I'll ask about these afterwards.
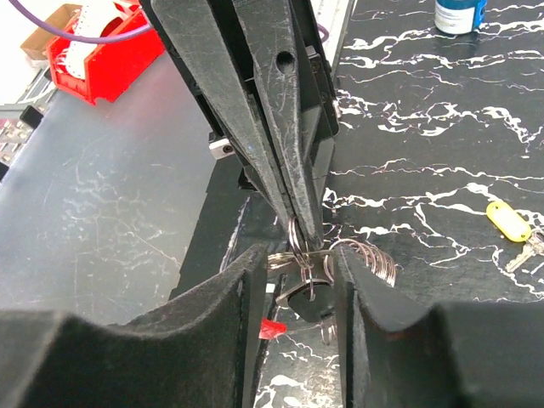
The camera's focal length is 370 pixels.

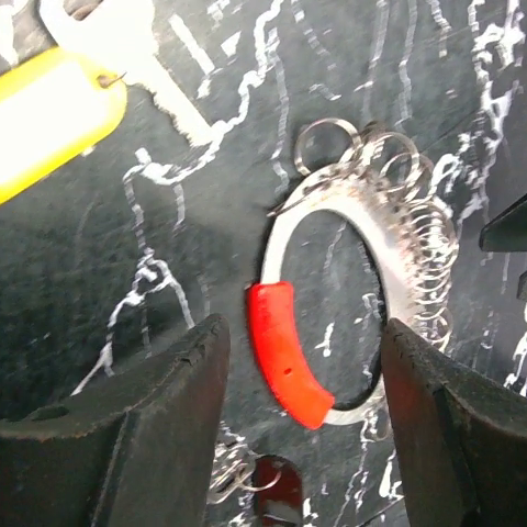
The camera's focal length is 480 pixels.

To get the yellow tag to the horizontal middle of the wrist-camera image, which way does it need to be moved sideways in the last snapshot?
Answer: right
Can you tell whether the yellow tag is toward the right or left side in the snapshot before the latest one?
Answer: right
